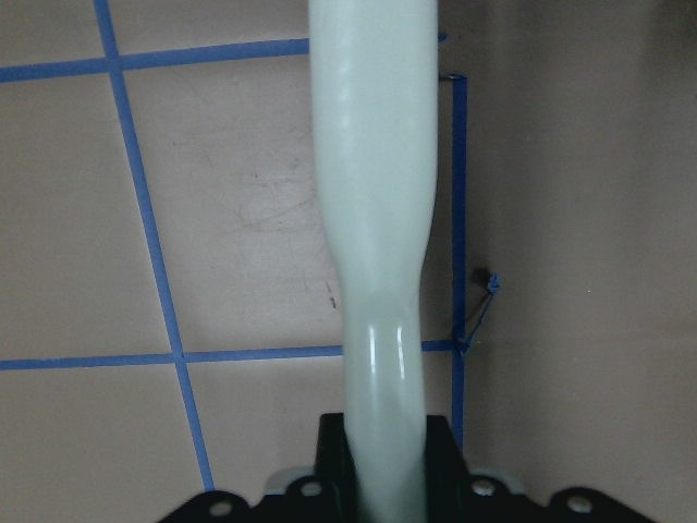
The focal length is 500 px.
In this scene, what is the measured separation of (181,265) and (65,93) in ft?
0.490

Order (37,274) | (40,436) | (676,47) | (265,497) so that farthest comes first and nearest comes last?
(40,436)
(37,274)
(676,47)
(265,497)

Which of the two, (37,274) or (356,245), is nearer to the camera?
(356,245)

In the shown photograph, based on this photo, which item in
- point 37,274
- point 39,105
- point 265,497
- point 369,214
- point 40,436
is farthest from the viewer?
point 40,436

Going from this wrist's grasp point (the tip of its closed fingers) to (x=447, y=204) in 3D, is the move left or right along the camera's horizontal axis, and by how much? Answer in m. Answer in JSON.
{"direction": "right", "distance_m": 0.060}

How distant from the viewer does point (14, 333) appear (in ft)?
1.440

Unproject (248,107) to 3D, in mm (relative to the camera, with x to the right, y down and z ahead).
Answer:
(-74, -112, 363)

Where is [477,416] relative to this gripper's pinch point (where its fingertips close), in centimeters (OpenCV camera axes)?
(10.0, 7.9, 28.9)

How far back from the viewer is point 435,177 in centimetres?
15.6

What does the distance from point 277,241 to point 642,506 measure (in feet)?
1.389

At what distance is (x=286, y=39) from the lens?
346mm

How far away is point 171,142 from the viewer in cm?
37.4

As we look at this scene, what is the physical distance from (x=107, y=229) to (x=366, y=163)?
1.062 feet

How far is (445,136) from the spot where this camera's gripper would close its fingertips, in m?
0.259

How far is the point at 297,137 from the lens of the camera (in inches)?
14.53

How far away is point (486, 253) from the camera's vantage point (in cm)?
39.5

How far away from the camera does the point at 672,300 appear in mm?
402

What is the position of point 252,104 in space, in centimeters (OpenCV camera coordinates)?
(-7.1, -11.4, 36.2)

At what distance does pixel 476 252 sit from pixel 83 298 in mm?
326

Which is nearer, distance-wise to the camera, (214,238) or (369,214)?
(369,214)

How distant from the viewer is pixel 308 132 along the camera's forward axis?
36.8 cm

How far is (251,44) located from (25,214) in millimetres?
225

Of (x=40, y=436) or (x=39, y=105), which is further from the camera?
(x=40, y=436)

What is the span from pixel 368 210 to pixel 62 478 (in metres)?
0.508

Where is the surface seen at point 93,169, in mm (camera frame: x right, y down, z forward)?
(-196, -72, 384)

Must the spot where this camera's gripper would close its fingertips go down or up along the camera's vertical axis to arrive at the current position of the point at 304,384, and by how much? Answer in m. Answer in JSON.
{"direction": "down", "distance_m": 0.049}

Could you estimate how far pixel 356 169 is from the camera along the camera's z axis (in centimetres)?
14.5
